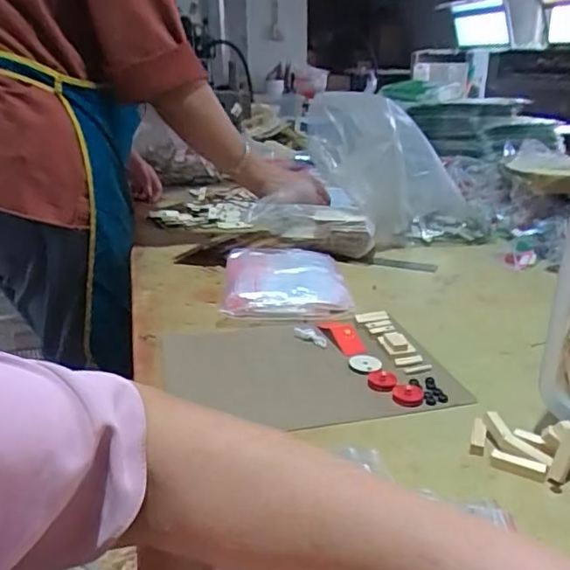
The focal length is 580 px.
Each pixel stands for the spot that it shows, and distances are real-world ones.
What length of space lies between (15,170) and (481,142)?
1.513 meters

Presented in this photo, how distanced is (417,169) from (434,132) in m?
0.910

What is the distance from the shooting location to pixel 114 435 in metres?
0.288

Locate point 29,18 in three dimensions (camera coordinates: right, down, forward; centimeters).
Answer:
(-35.7, -37.2, 80.4)

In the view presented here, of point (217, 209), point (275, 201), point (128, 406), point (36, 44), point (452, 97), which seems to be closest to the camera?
point (128, 406)

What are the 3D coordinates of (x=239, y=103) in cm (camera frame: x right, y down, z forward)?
(-18.6, -73.3, 232.7)

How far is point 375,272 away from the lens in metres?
0.955

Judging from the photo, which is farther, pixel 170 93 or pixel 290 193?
pixel 290 193

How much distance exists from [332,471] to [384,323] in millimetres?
455

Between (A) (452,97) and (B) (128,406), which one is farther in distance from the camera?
(A) (452,97)

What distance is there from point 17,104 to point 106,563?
791 millimetres

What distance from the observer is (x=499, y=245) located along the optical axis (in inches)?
42.08

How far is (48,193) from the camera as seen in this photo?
85.9cm

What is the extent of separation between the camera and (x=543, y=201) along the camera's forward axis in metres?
1.068

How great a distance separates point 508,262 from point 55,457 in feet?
2.830

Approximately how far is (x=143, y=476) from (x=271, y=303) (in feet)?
1.537

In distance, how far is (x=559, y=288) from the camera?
490mm

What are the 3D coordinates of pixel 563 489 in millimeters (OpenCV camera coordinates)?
(216, 159, 448)

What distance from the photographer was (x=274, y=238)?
3.385 ft

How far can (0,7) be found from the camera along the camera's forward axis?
2.610ft

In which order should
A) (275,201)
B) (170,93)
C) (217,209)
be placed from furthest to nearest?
(217,209), (275,201), (170,93)

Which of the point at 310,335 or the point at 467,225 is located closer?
the point at 310,335

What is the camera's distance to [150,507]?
29.8 cm
